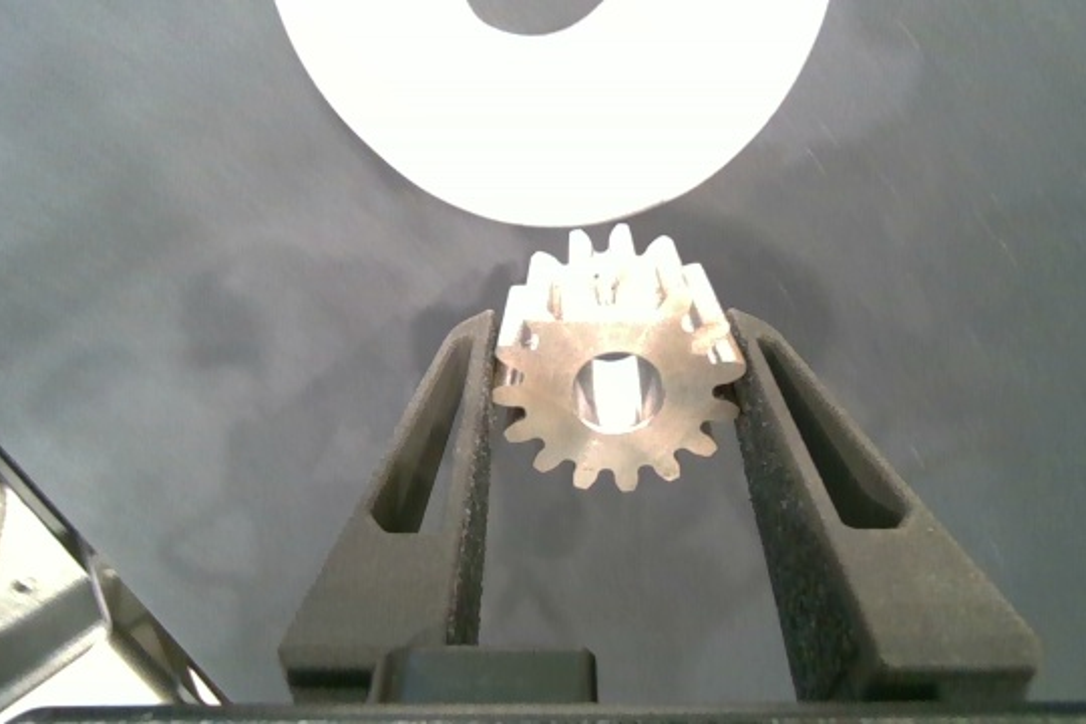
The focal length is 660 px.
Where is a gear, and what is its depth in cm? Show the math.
Pixel: (616, 413)
Opposite edges: (497, 346), (742, 368)
Span in the image = sqrt((742 - 497)^2 + (368 - 346)^2) = 246 px
True span: about 3.9 cm
Distance = focal length * true span / span in the image = 660 * 3.9 / 246 = 10.5 cm
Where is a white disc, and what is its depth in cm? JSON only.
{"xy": [560, 129], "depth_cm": 17.4}
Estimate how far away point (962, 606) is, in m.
0.066
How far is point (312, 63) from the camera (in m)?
0.173
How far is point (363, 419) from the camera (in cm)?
21.5
